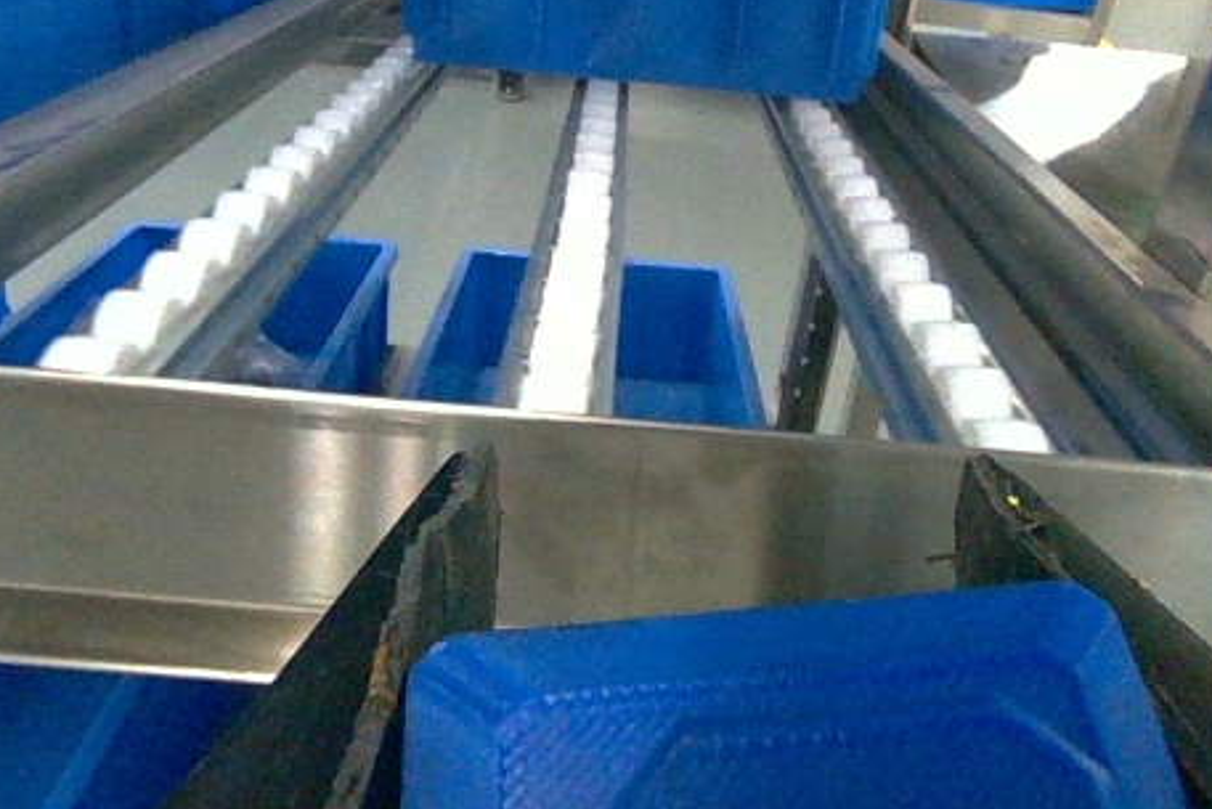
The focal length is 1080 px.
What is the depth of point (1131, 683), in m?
0.066
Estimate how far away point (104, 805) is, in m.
0.628
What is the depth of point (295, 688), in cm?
7.1
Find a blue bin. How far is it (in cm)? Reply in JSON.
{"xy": [958, 730], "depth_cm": 6.1}
